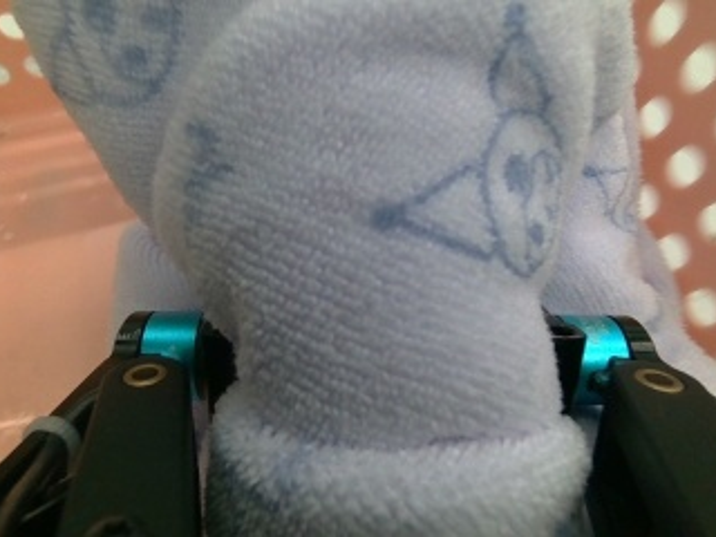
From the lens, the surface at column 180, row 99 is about 6.1 cm away.
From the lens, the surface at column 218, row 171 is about 5.9 cm away.
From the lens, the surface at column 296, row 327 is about 5.8 cm away.
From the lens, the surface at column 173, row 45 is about 6.1 cm away.
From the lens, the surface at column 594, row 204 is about 9.7 cm away.
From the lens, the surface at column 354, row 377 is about 5.8 cm away.
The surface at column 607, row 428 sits 7.2 cm from the camera.
